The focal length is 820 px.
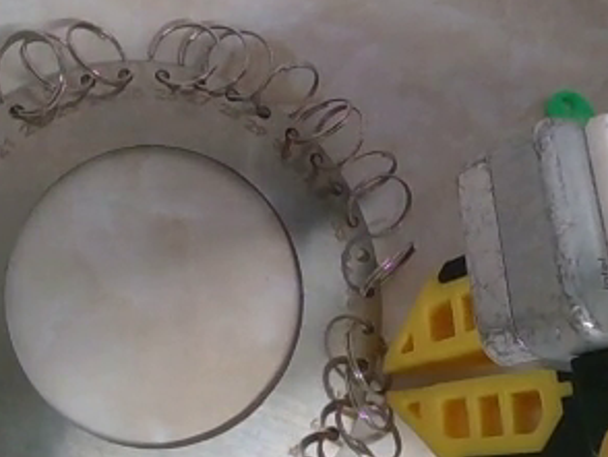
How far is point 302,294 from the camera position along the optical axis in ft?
0.828

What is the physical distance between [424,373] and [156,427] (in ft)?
0.255

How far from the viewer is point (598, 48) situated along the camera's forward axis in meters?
0.327

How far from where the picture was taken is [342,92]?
0.274 m

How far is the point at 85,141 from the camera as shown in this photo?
23.6 centimetres

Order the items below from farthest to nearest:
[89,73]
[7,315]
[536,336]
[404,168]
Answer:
[404,168] > [89,73] > [7,315] > [536,336]

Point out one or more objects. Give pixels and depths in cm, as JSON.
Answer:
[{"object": "keys", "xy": [565, 102], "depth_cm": 31.0}]

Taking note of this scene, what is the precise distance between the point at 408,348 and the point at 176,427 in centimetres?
6.9

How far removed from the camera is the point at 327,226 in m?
0.260

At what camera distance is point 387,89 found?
28.2 cm

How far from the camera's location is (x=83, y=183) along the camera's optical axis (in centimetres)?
23.3

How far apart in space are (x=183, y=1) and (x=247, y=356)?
0.375 feet

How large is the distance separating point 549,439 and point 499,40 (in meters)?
0.165

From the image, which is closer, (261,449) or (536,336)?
(536,336)

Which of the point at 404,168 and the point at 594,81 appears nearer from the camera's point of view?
the point at 404,168

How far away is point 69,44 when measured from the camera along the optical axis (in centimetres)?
24.1

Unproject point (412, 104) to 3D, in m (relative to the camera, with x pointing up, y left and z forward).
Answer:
(0.044, -0.038, 0.285)

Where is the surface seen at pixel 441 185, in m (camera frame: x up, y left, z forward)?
(0.015, -0.047, 0.282)
